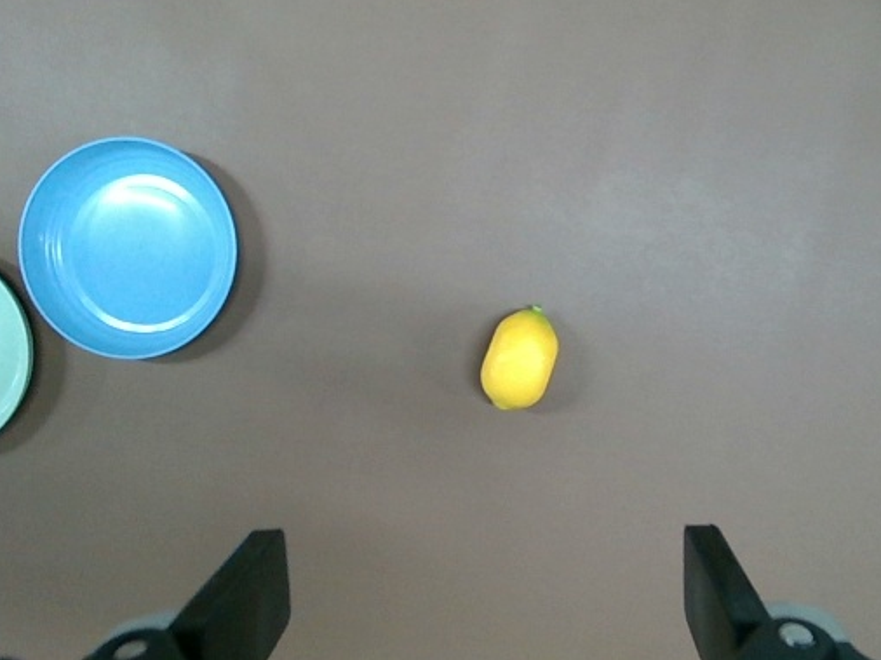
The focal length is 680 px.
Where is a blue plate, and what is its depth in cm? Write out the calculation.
Location: (127, 246)
Edge pixels: (127, 138), (127, 359)
Apparent size = 359 - 138 = 221 px
Actual size ≈ 20.0 cm
Distance from the camera = focal length × actual size / apparent size = 680 × 20.0 / 221 = 61.5 cm
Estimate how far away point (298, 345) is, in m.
0.621
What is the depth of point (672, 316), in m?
0.607
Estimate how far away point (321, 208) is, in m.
0.615
